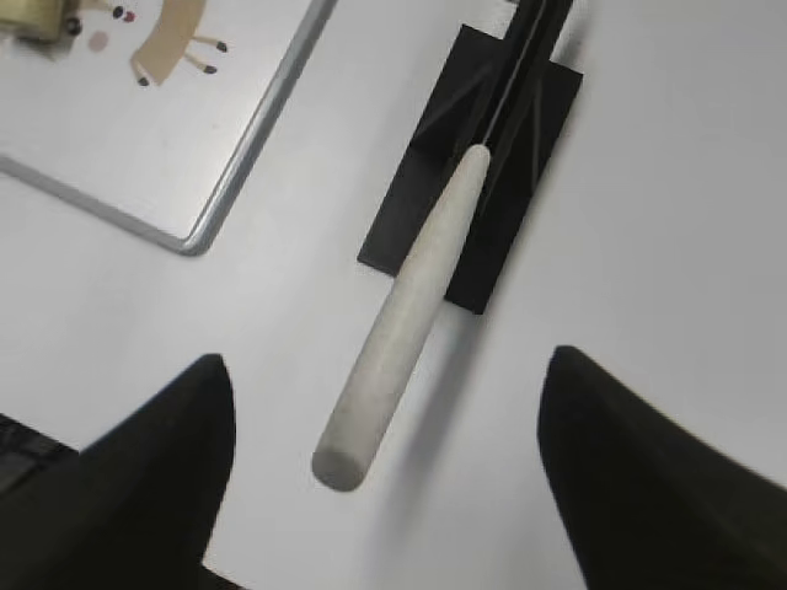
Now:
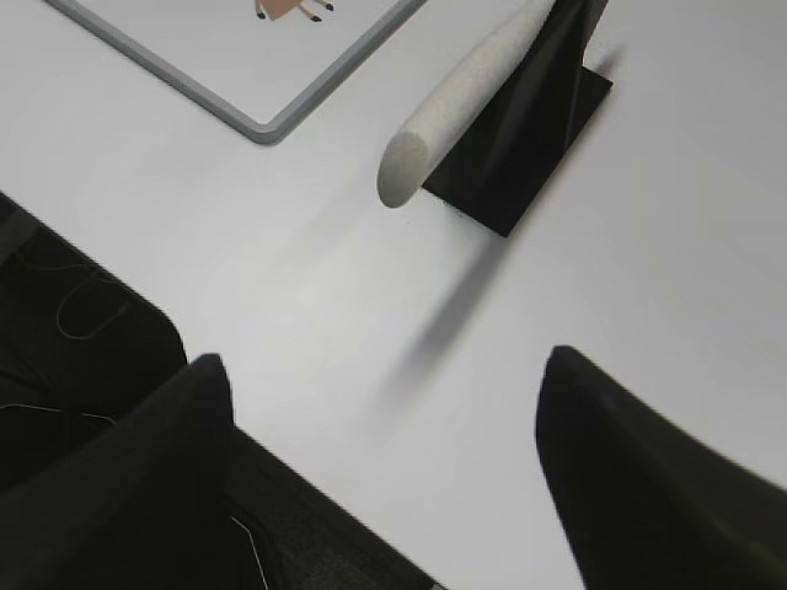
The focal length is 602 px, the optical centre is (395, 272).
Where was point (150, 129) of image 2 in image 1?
[59, 268]
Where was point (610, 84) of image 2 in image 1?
[580, 76]
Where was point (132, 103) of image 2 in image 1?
[29, 239]
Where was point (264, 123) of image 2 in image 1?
[186, 236]
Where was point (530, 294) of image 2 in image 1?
[515, 377]
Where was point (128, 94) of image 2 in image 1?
[21, 226]
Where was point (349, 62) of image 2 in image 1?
[264, 121]
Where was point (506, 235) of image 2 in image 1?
[481, 311]
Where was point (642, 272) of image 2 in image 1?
[633, 324]
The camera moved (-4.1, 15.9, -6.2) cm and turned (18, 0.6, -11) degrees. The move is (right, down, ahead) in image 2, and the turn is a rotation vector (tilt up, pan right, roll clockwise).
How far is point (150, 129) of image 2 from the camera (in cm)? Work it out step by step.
Match in image 1: (59, 268)
Lens distortion: small
Without the rotation = (59, 268) rotated by (-18, -0.6, 11) degrees = (29, 393)
Disparity in y = 393 - 129 = 264 px
Pixels from centre = 393 - 272 = 121 px
Depth = (focal length * move down - pixels from centre * move ahead) / disparity = (602 * 15.9 - 121 * (-6.2)) / 264 = (9571.8 - (-750.2)) / 264 = 10322 / 264 = 39.1 cm
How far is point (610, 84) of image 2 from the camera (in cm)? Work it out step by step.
Match in image 1: (580, 76)
Lens distortion: small
Without the rotation = (580, 76) rotated by (-18, -0.6, 11) degrees = (581, 307)
Disparity in y = 307 - 84 = 223 px
Pixels from centre = 307 - 272 = 35 px
Depth = (focal length * move down - pixels from centre * move ahead) / disparity = (602 * 15.9 - 35 * (-6.2)) / 223 = (9571.8 - (-217)) / 223 = 9788.8 / 223 = 43.9 cm
